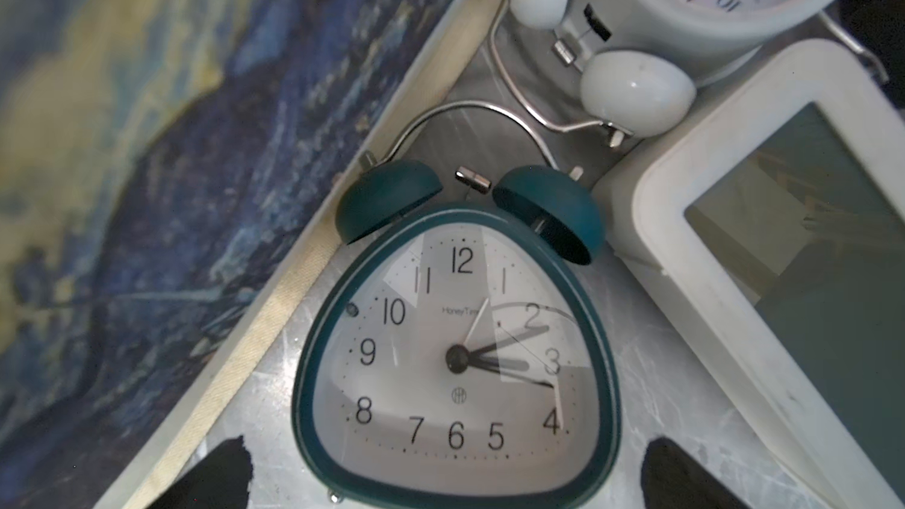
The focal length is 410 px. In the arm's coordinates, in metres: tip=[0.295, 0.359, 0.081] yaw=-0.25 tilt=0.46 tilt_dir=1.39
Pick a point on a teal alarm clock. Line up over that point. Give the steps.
Teal alarm clock: pixel (456, 388)
Spot straight below the gripper: (451, 425)
Error right in the picture ≈ 0.002 m
Error up in the picture ≈ 0.010 m
Picture right, in the arm's axes = (cos(yaw), sin(yaw)) = (cos(-0.25), sin(-0.25)) = (0.969, -0.247)
Picture up, in the arm's axes = (-sin(yaw), cos(yaw)) = (0.247, 0.969)
Move = error right × picture right + error up × picture up = 0.002 × (0.969, -0.247) + 0.010 × (0.247, 0.969) = (0.004, 0.009) m
Target = tip + move = (0.295, 0.359) + (0.004, 0.009) = (0.299, 0.368) m
Distance to move = √(0.004² + 0.009²) = 0.010 m
Lined up already (within 0.02 m)? 0.010 < 0.02, so yes
